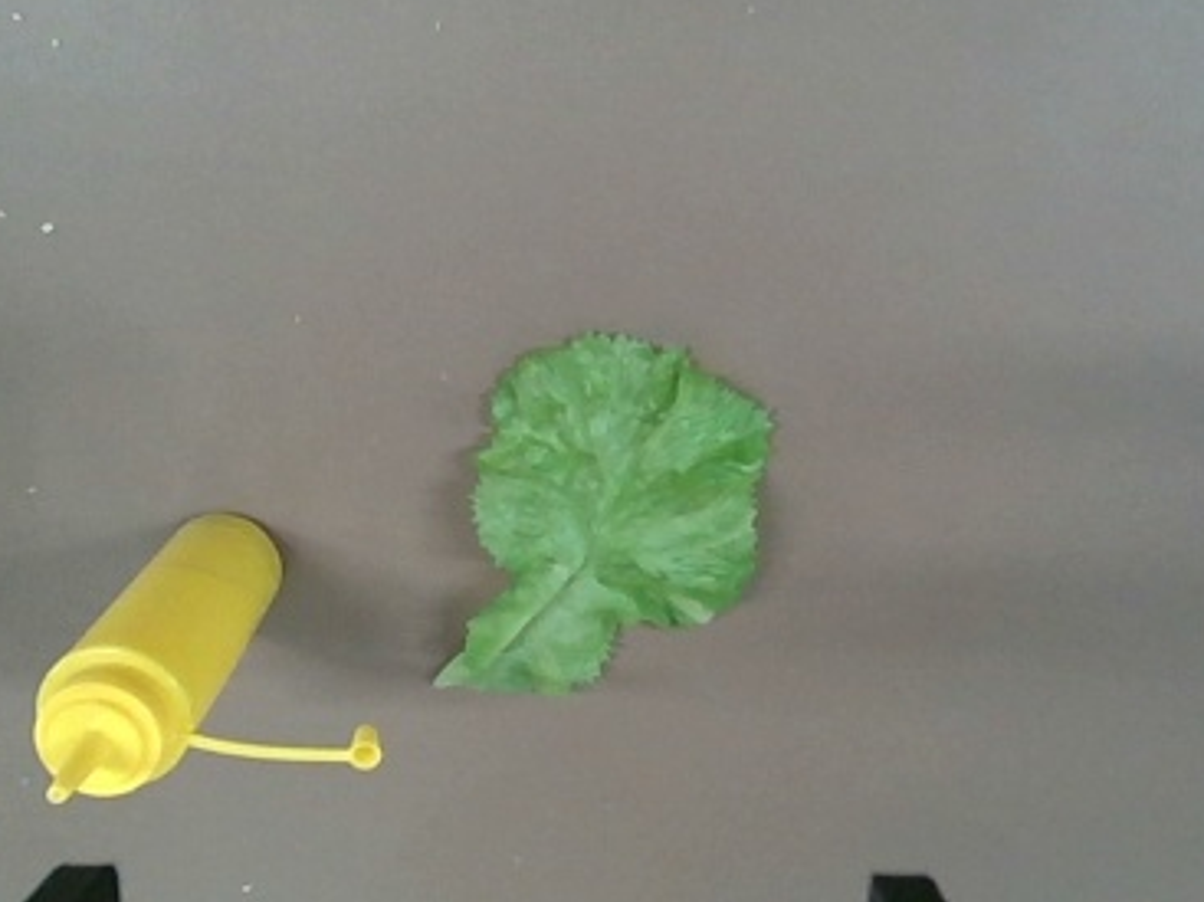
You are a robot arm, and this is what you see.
If you stuck a marker halfway between the yellow squeeze bottle at x=155, y=660 and the green lettuce leaf at x=618, y=510, which side of the marker would the green lettuce leaf at x=618, y=510 be on, left or right?
right

Measuring x from the photo's centre, increasing to the right, is the yellow squeeze bottle at x=155, y=660's horizontal error negative or positive?
negative

In image coordinates where y increases downward, which object has the bigger y value: the yellow squeeze bottle at x=155, y=660 or the green lettuce leaf at x=618, y=510?
the yellow squeeze bottle

